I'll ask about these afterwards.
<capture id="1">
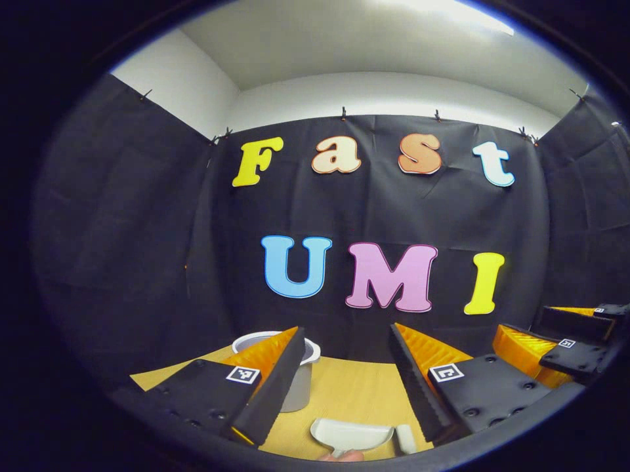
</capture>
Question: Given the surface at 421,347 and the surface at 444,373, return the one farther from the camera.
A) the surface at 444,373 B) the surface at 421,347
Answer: B

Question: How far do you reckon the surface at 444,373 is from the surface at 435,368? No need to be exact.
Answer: 5 mm

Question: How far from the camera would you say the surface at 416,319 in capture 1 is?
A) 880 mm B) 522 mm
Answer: B

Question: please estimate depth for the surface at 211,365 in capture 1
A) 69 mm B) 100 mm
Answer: A

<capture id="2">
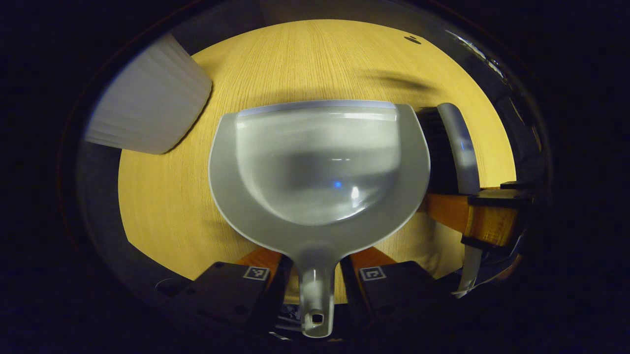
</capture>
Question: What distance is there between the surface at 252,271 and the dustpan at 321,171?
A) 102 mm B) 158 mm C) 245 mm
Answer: A

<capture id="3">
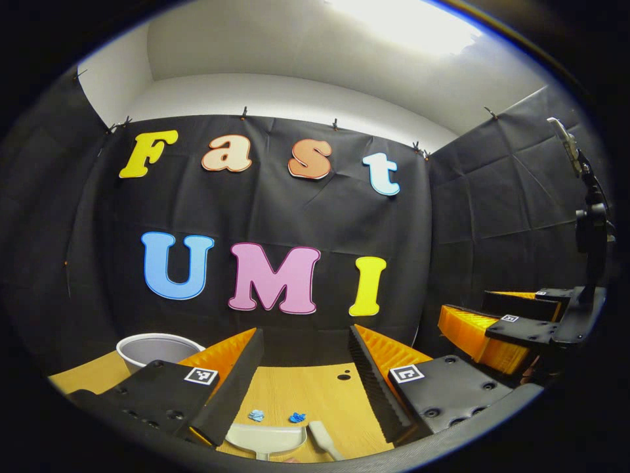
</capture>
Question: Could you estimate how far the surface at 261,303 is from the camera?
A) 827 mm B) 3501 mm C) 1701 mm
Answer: A

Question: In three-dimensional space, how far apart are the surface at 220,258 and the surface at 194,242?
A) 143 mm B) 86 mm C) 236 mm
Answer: A

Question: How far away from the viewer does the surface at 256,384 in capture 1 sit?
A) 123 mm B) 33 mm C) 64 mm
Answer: C

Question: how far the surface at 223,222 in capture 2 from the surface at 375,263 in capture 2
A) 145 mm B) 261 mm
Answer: A

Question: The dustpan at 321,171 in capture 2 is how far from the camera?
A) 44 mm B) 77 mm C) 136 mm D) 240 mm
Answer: C

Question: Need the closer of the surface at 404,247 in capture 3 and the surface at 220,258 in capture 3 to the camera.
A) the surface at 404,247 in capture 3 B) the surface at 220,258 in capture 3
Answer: B

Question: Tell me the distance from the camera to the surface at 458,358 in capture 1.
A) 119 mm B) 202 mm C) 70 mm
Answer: C

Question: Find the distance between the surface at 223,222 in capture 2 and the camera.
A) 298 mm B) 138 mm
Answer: B

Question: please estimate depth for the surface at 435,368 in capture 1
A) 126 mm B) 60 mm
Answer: B

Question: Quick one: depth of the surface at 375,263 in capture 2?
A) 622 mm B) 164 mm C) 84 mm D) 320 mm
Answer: C

